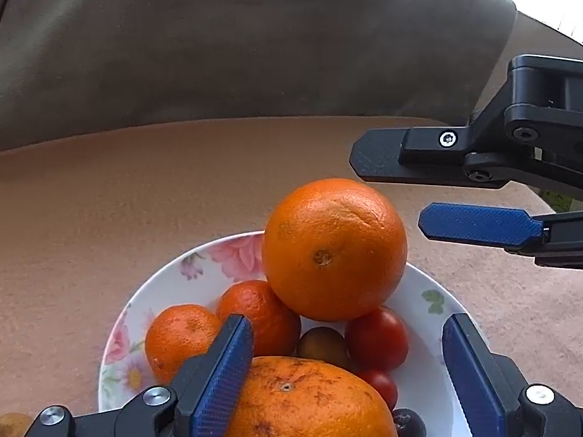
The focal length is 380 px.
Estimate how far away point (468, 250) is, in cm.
28.3
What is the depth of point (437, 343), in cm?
18.8
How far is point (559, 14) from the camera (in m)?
1.47
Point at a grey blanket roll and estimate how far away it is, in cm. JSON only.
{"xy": [133, 18], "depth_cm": 20.9}
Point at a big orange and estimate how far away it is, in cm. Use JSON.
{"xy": [333, 239], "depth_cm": 14.1}
